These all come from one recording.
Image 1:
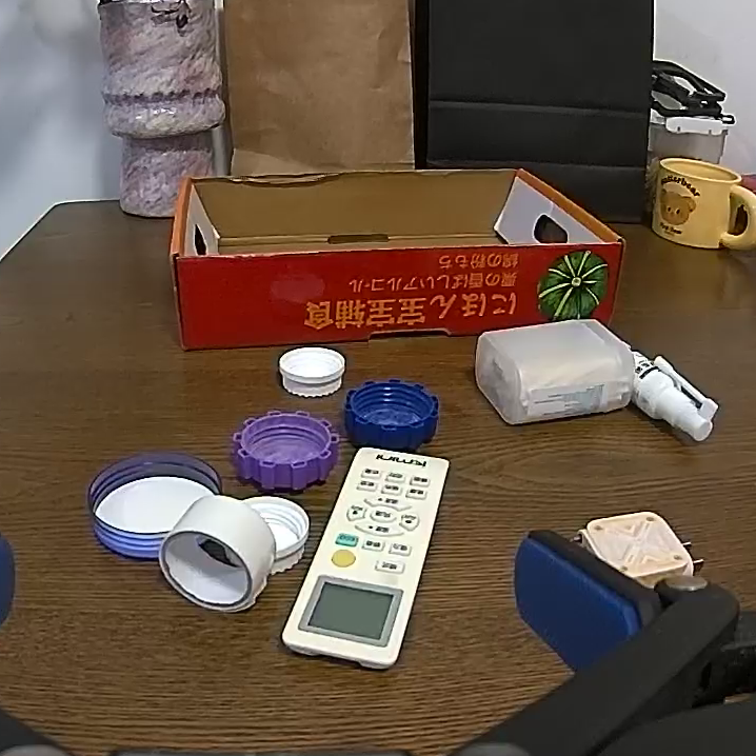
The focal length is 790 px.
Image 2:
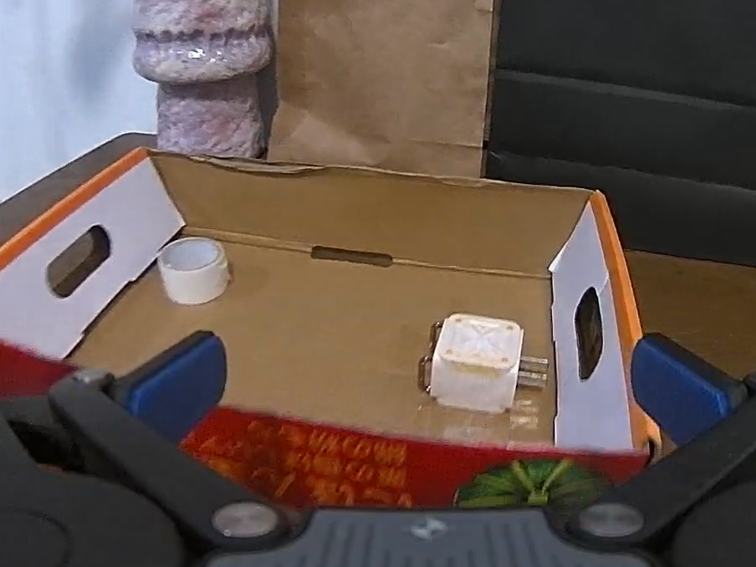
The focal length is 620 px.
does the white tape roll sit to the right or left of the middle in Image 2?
left
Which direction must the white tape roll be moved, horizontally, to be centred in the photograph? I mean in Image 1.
right
